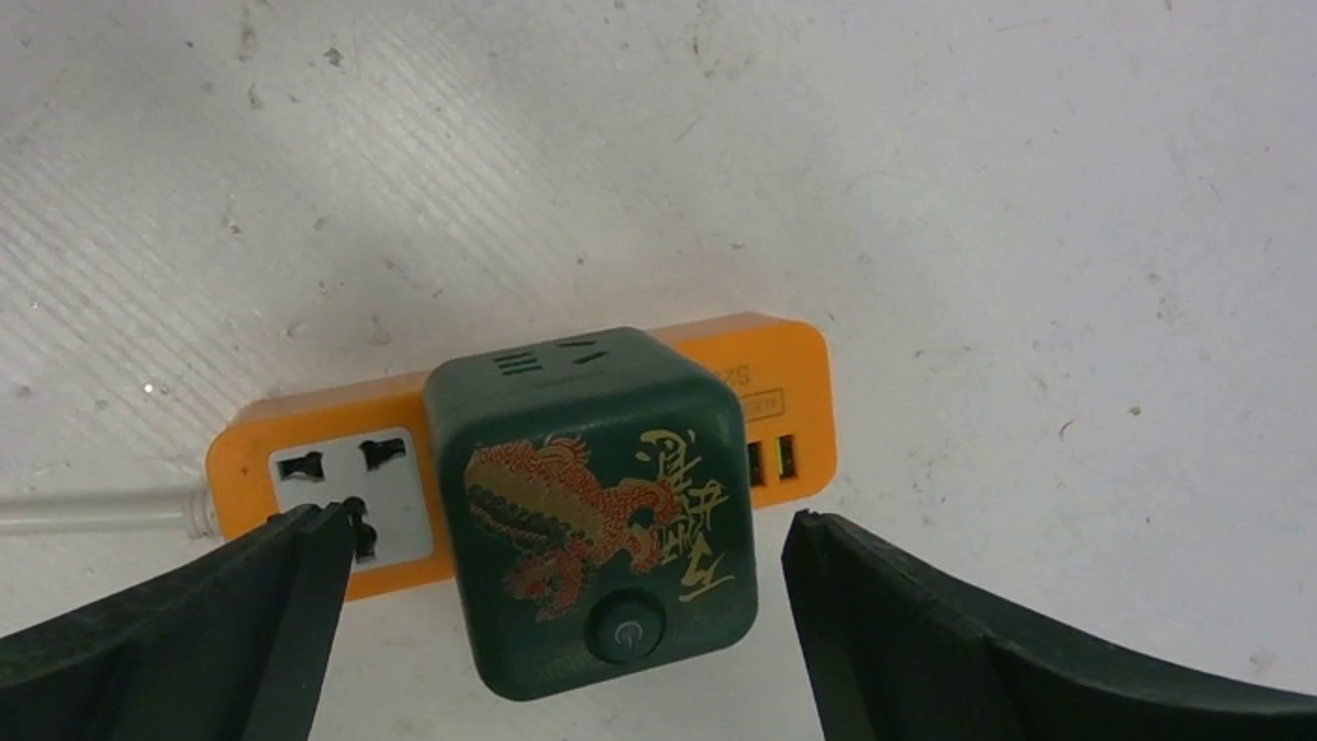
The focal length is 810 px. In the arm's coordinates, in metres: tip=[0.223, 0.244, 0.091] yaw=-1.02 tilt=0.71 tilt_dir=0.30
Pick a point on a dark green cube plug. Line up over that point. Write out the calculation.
Dark green cube plug: pixel (589, 428)
Going straight down, the gripper lands at: (564, 517)
Error right in the picture ≈ 0.003 m
Error up in the picture ≈ 0.018 m
Picture right, in the arm's axes = (cos(yaw), sin(yaw)) = (cos(-1.02), sin(-1.02)) = (0.523, -0.852)
Picture up, in the arm's axes = (-sin(yaw), cos(yaw)) = (0.852, 0.523)
Move = error right × picture right + error up × picture up = 0.003 × (0.523, -0.852) + 0.018 × (0.852, 0.523) = (0.017, 0.007) m
Target = tip + move = (0.223, 0.244) + (0.017, 0.007) = (0.240, 0.251) m
Length of the move = √(0.017² + 0.007²) = 0.018 m
Lined up to begin with (within 0.02 m)? 0.018 < 0.02, so yes
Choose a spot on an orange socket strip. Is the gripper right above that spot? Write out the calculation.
Orange socket strip: pixel (764, 353)
Going straight down, the gripper lands at: (564, 517)
Error right in the picture ≈ 0.064 m
Error up in the picture ≈ 0.023 m
Picture right, in the arm's axes = (cos(yaw), sin(yaw)) = (cos(-1.02), sin(-1.02)) = (0.523, -0.852)
Picture up, in the arm's axes = (-sin(yaw), cos(yaw)) = (0.852, 0.523)
Move = error right × picture right + error up × picture up = 0.064 × (0.523, -0.852) + 0.023 × (0.852, 0.523) = (0.053, -0.042) m
Target = tip + move = (0.223, 0.244) + (0.053, -0.042) = (0.276, 0.202) m
Length of the move = √(0.053² + (-0.042)²) = 0.068 m
Lined up (within 0.02 m)? 0.068 ≥ 0.02, so no
